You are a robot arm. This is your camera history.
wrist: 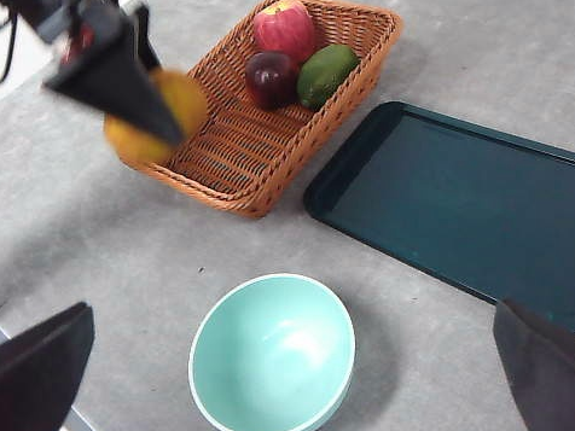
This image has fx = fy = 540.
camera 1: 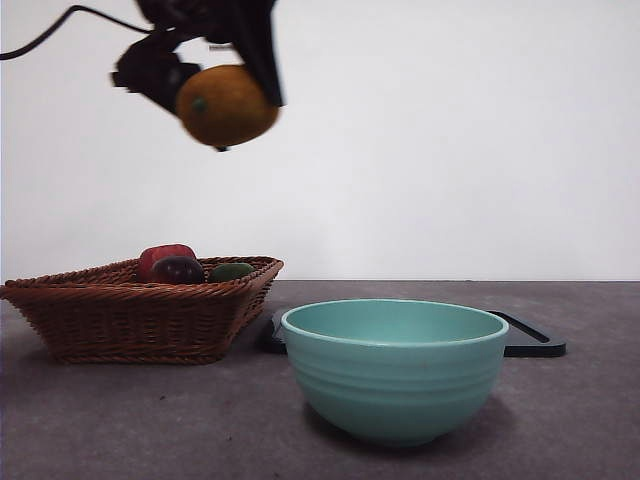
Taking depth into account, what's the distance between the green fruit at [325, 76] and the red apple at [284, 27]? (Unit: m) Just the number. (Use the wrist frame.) 0.090
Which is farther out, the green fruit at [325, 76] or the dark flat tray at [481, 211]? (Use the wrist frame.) green fruit
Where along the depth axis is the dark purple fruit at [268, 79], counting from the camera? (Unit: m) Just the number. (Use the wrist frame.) 0.560
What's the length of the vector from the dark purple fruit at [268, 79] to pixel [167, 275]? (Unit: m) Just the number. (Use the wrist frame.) 0.224
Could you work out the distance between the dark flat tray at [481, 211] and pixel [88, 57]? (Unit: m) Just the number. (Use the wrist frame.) 0.333
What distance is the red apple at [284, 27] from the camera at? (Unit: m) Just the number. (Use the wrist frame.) 0.586
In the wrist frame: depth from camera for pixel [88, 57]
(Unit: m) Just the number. 0.360
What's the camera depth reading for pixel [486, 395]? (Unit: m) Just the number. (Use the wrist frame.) 0.384
